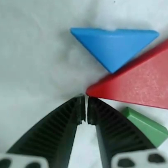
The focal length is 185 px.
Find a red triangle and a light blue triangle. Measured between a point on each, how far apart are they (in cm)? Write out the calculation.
Red triangle: at (162, 78), depth ≈ 11.1 cm
Light blue triangle: at (114, 45), depth ≈ 10.1 cm
Difference in the image plane ≈ 3.4 cm
Depth difference = 11.1 - 10.1 = 1.0 cm
Total distance = √(difference in the image plane² + depth difference²) = √(3.4² + 1.0²) = 3.5 cm
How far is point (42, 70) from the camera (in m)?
0.12
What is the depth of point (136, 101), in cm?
11.6
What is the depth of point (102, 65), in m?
0.11
